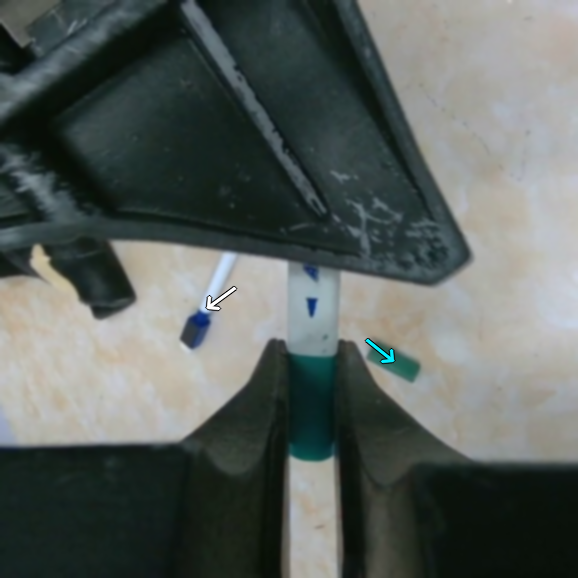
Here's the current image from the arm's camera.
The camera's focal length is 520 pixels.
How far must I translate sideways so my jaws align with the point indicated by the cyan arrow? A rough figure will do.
Estimate: 4 cm right.

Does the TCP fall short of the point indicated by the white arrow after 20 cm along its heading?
No

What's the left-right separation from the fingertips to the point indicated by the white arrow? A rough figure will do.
That's 8 cm left.

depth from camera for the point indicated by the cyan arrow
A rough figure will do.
It's 30 cm away.

